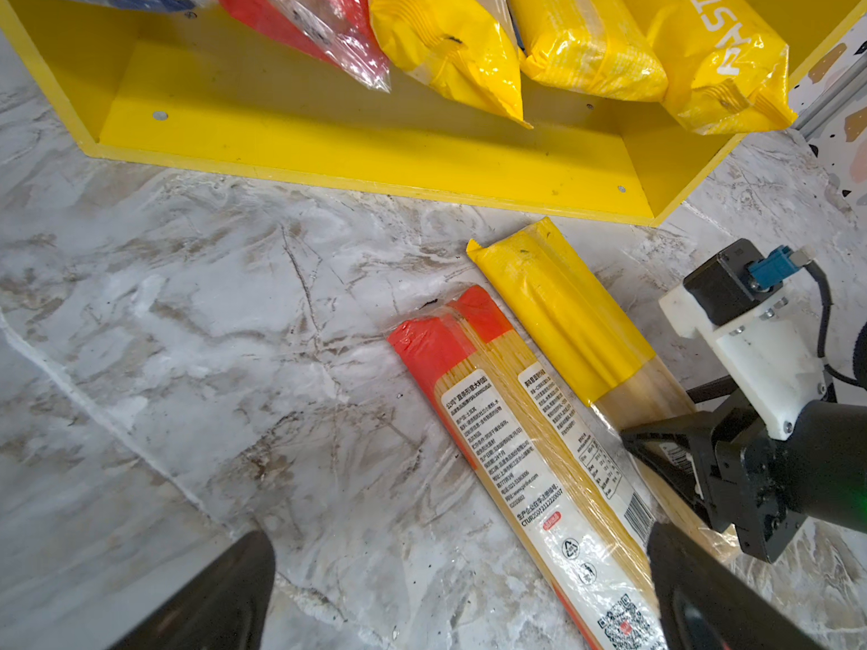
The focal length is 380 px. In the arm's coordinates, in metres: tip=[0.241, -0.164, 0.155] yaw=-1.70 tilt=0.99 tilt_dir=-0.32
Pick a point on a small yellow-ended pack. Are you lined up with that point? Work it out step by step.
Small yellow-ended pack: pixel (442, 27)
Where the gripper would land if lowered vertically: (387, 559)
Offset right in the image ~ -0.013 m (measured parallel to the ground, though from here the point appears right of the landing spot)
Offset up in the image ~ 0.180 m
Image right, in the arm's axes = (cos(yaw), sin(yaw)) = (cos(-1.70), sin(-1.70)) = (-0.129, -0.992)
Image up, in the arm's axes = (-sin(yaw), cos(yaw)) = (0.992, -0.129)
Move = offset right * image right + offset up * image up = -0.013 * (-0.129, -0.992) + 0.180 * (0.992, -0.129) = (0.180, -0.010) m
Target = tip + move = (0.241, -0.164) + (0.180, -0.010) = (0.421, -0.174) m
Length of the move = sqrt(0.180**2 + (-0.010)**2) = 0.180 m
Lined up (within 0.02 m)? 0.180 >= 0.02, so no
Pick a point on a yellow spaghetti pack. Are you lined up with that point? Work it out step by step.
Yellow spaghetti pack: pixel (584, 43)
Where the gripper would land if lowered vertically: (387, 559)
Offset right in the image ~ 0.062 m
Offset up in the image ~ 0.217 m
Image right, in the arm's axes = (cos(yaw), sin(yaw)) = (cos(-1.70), sin(-1.70)) = (-0.129, -0.992)
Image up, in the arm's axes = (-sin(yaw), cos(yaw)) = (0.992, -0.129)
Move = offset right * image right + offset up * image up = 0.062 * (-0.129, -0.992) + 0.217 * (0.992, -0.129) = (0.207, -0.089) m
Target = tip + move = (0.241, -0.164) + (0.207, -0.089) = (0.448, -0.253) m
Length of the move = sqrt(0.207**2 + (-0.089)**2) = 0.225 m
Lined up (within 0.02 m)? 0.225 >= 0.02, so no
